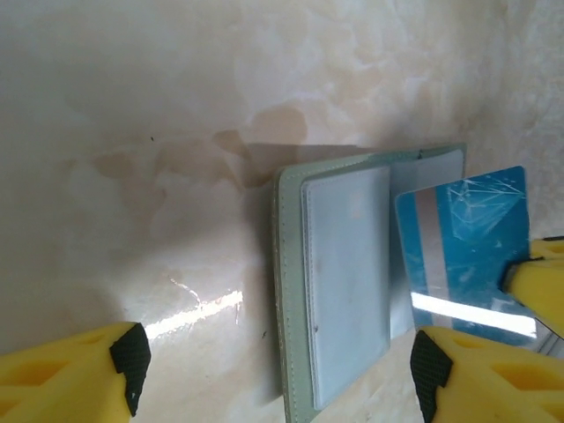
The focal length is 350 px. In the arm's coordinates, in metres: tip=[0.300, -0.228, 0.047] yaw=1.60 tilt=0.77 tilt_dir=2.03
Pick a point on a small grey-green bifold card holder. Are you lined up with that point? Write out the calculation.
Small grey-green bifold card holder: at (344, 300)
Going straight down, the gripper lands at: (214, 302)
Gap right in the image ≈ 0.058 m
Gap up in the image ≈ -0.012 m
Image right, in the arm's axes = (cos(yaw), sin(yaw)) = (cos(1.60), sin(1.60)) = (-0.029, 1.000)
Image up, in the arm's axes = (-sin(yaw), cos(yaw)) = (-1.000, -0.029)
Move = gap right × image right + gap up × image up = 0.058 × (-0.029, 1.000) + (-0.012) × (-1.000, -0.029) = (0.010, 0.058) m
Goal = tip + move = (0.300, -0.228) + (0.010, 0.058) = (0.310, -0.170) m
Length of the move = √(0.010² + 0.058²) = 0.059 m
Lined up (within 0.02 m)? 0.059 ≥ 0.02, so no
